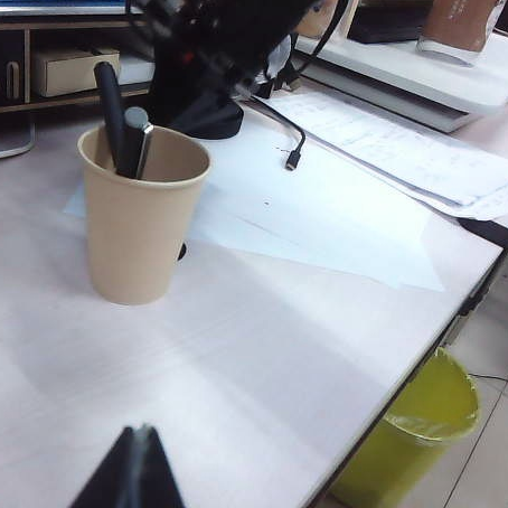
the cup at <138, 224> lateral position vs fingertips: 2.2 centimeters left.
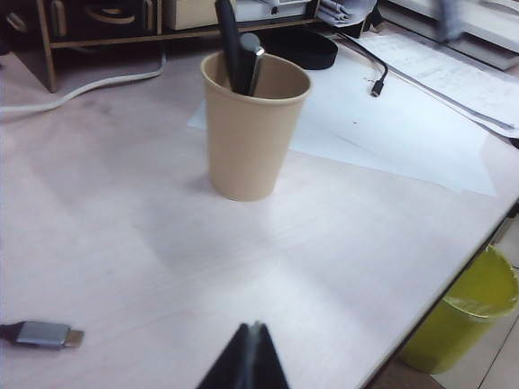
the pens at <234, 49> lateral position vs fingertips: 2.9 centimeters left.
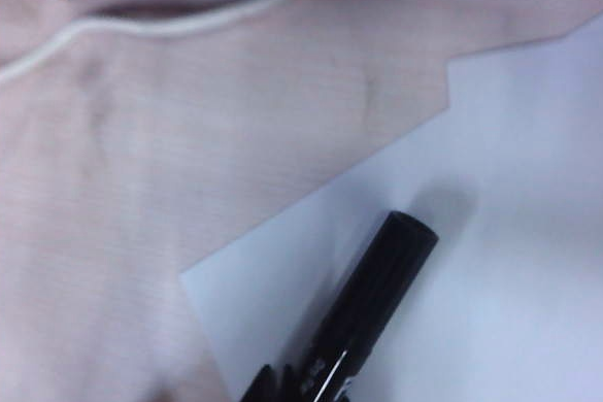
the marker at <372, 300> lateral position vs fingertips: 2.1 centimeters right.
